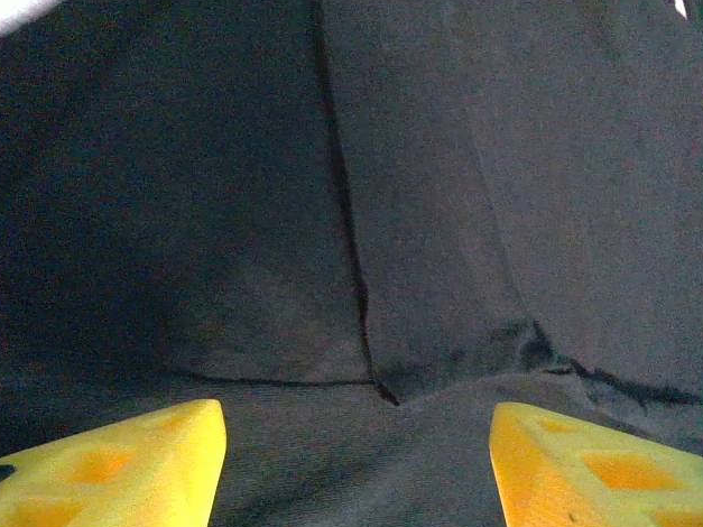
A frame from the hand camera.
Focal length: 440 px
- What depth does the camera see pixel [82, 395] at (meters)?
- 0.106 m
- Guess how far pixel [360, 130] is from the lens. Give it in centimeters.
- 15.2 cm
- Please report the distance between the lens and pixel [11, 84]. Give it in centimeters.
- 9.3 cm
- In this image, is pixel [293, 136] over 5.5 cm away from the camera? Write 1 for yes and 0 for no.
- 1
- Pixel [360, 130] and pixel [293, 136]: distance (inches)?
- 1.1 in
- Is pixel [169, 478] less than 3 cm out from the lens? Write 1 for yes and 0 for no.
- 0
